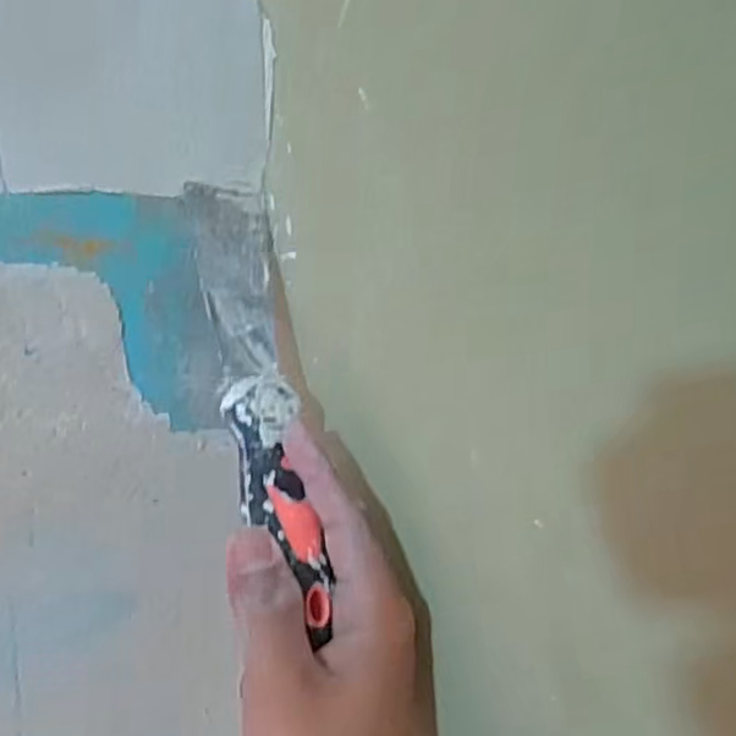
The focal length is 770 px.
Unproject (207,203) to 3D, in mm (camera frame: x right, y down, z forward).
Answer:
(-68, -70, 327)

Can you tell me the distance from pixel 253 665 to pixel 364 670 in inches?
1.52

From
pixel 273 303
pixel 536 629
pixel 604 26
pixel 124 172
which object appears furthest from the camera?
pixel 604 26

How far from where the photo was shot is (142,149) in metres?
0.309

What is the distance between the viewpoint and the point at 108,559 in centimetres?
32.7

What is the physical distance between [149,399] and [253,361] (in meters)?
0.050

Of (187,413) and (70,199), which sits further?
(187,413)

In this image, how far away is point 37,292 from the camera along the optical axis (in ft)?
0.947

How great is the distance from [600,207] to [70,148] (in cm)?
27.7

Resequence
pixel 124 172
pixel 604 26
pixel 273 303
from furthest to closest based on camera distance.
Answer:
pixel 604 26
pixel 273 303
pixel 124 172

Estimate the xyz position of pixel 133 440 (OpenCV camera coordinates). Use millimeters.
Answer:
(-99, 31, 325)

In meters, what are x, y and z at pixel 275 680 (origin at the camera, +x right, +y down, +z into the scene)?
(-0.031, 0.104, 0.256)

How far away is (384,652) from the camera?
0.272 meters

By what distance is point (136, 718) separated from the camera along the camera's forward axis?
0.350 m

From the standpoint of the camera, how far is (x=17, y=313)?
285 millimetres

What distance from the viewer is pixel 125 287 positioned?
12.28 inches

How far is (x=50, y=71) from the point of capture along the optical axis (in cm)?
28.2

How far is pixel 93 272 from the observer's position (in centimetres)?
30.2

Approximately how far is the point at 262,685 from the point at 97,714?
0.409ft

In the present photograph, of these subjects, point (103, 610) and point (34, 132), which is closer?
point (34, 132)

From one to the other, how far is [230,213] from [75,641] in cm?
19.3

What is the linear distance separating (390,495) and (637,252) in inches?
7.61

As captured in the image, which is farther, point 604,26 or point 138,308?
point 604,26
